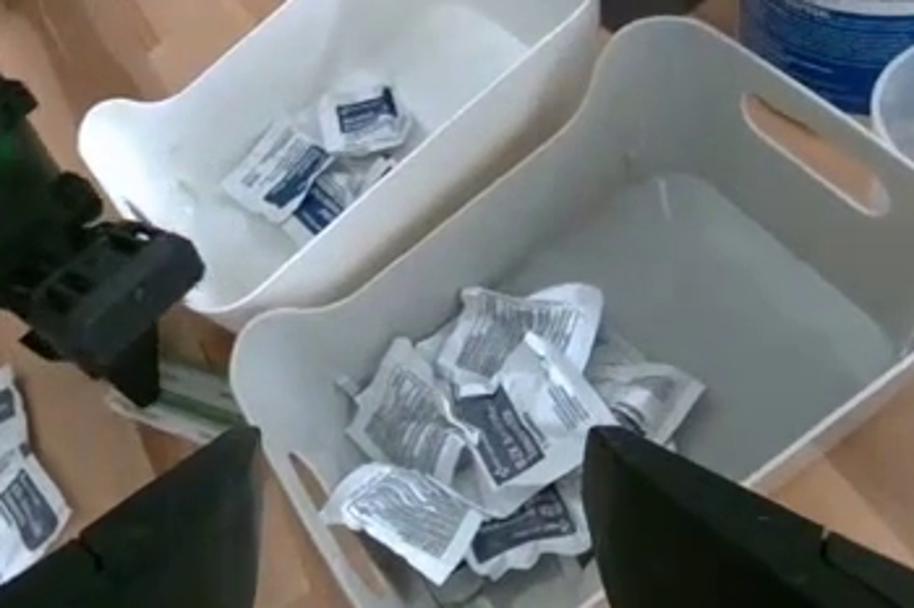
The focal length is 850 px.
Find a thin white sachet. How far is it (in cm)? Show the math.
Location: (395, 504)
Opposite edges: (344, 481), (465, 549)
Span in the image = √((465 − 344)² + (549 − 481)²) = 139 px
Real span ≈ 4.5 cm
Depth = focal length × real span ÷ span in the image = 850 × 4.5 ÷ 139 = 27.5 cm
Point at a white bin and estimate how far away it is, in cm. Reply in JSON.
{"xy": [440, 11], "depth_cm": 39.7}
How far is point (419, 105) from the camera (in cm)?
39.6
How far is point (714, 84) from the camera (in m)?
0.278
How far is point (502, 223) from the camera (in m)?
0.310
